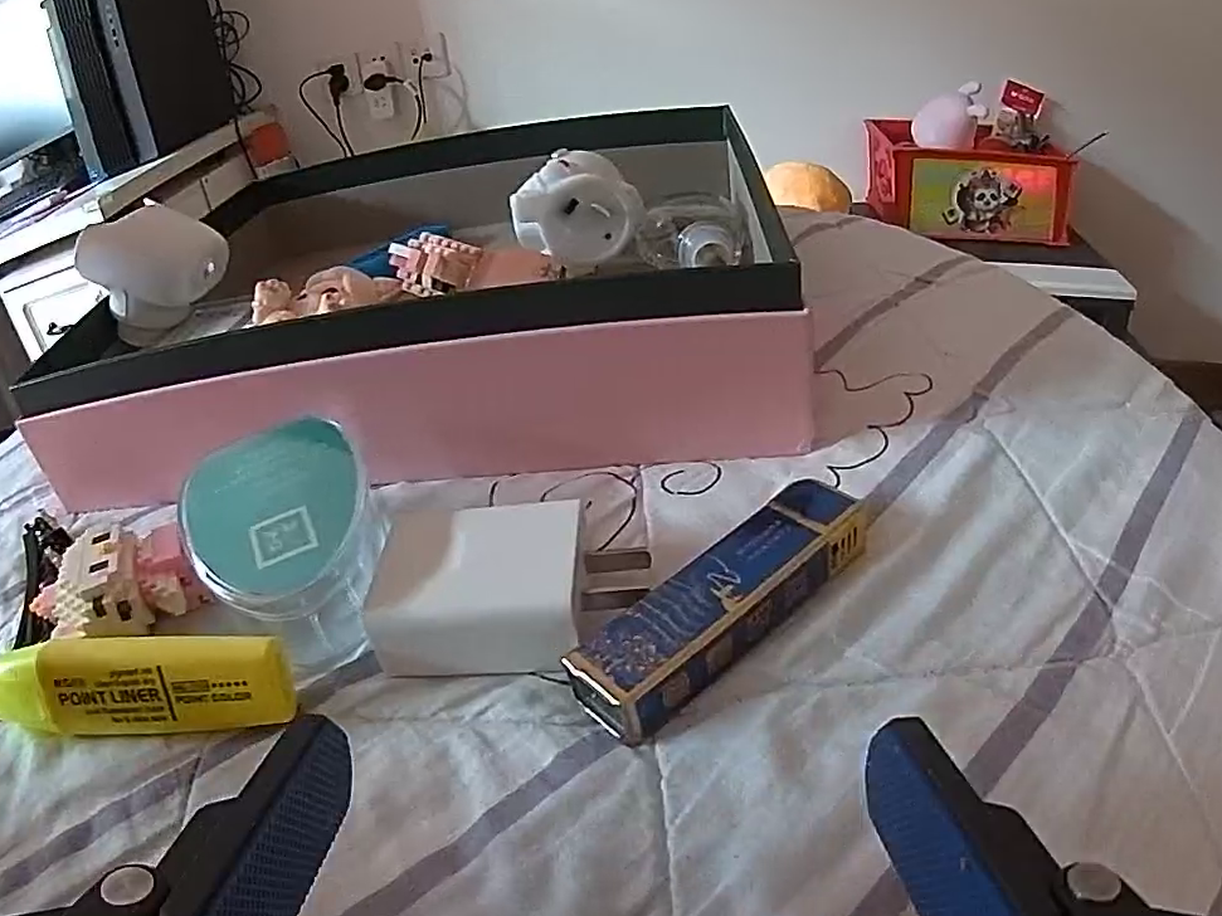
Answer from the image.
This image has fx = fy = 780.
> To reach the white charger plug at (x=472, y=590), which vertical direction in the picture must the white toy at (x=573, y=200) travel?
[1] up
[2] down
2
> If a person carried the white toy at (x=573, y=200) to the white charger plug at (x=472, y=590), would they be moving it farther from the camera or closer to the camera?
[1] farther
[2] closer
2
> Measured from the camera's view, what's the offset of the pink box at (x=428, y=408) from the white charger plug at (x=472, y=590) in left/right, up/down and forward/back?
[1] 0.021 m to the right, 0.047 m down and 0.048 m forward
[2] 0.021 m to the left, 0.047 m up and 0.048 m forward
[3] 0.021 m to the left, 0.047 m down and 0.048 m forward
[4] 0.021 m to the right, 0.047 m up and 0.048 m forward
2
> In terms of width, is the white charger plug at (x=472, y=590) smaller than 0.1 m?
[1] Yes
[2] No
1
